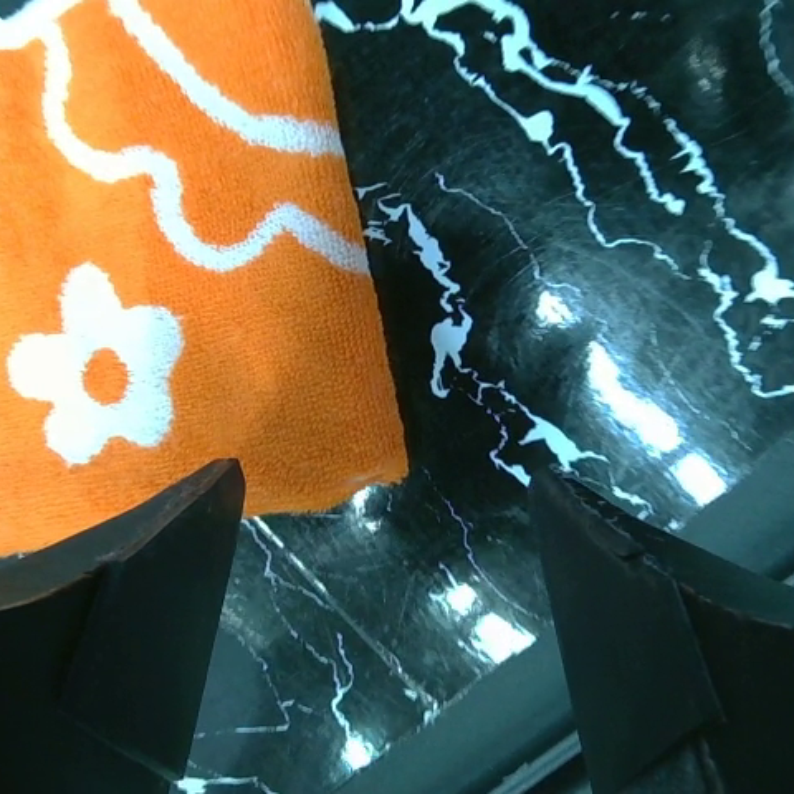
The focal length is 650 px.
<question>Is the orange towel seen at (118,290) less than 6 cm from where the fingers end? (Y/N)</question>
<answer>N</answer>
